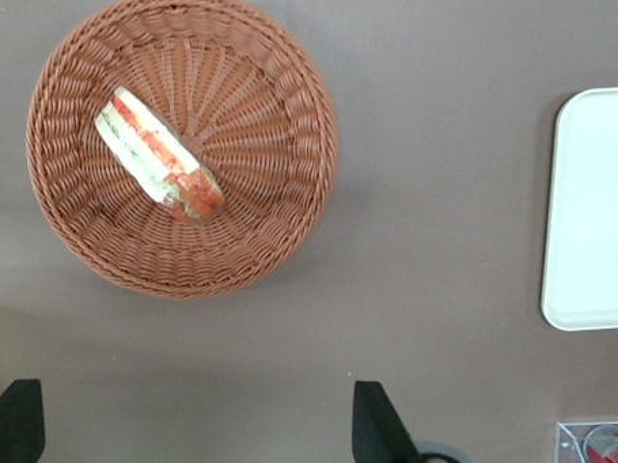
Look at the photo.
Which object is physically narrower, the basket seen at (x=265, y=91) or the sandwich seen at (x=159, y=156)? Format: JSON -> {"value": "sandwich"}
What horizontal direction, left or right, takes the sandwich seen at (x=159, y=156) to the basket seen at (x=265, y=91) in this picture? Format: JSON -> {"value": "right"}
